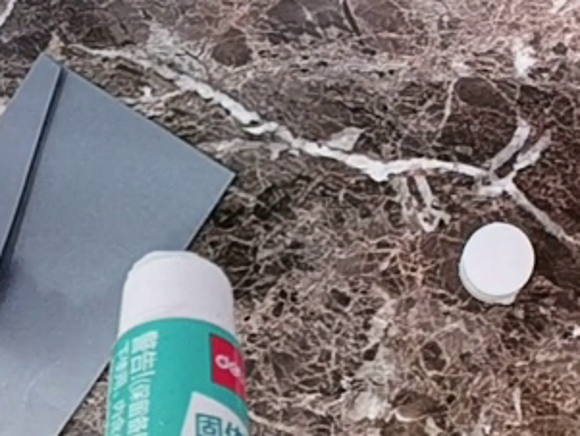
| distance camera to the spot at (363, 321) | 0.23 m |
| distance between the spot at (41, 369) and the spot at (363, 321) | 0.13 m |
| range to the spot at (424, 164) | 0.24 m |
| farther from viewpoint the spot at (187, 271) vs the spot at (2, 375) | The spot at (2, 375) |
